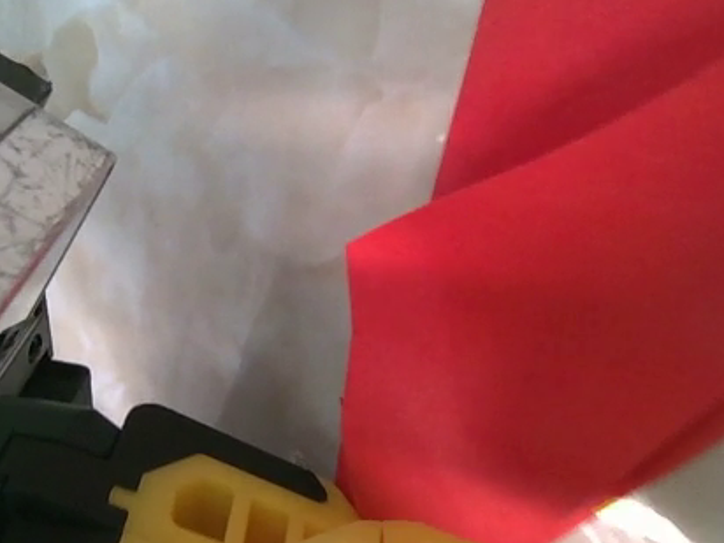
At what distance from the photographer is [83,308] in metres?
0.21

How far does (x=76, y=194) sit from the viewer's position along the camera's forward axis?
6.4 centimetres

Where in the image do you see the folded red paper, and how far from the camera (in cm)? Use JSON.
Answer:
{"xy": [661, 267], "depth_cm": 9.0}

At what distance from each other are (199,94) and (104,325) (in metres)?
0.08

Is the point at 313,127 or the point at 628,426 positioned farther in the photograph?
the point at 313,127

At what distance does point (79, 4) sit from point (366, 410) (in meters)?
0.13

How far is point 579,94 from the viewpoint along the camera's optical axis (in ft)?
0.31

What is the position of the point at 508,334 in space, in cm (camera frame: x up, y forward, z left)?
(-1.0, 10.6, -2.3)

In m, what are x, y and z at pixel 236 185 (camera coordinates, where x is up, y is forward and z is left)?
(0.018, 0.150, 0.027)

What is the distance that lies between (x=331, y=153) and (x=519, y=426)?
0.195 ft

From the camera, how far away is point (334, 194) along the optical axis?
13.0cm

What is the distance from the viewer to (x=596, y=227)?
0.310 ft

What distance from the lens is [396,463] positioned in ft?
0.42

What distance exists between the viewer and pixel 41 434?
112 mm

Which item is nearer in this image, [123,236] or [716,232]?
[716,232]

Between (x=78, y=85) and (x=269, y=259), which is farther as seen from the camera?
(x=78, y=85)

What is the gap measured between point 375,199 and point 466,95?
0.084 ft

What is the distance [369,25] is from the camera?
4.71 inches
